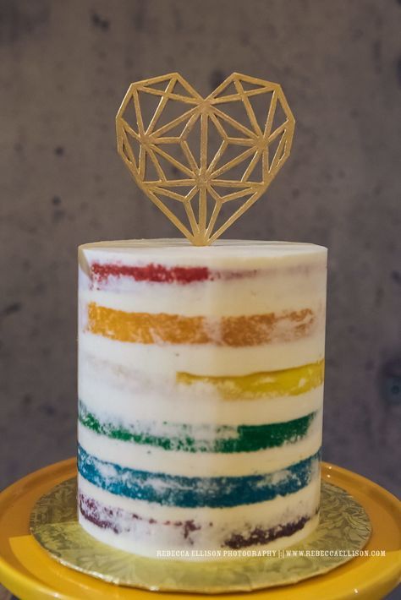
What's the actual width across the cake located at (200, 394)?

14.7 cm.

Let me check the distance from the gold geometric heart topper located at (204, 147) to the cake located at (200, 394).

17.9 cm.

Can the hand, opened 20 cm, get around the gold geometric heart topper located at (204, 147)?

Yes.

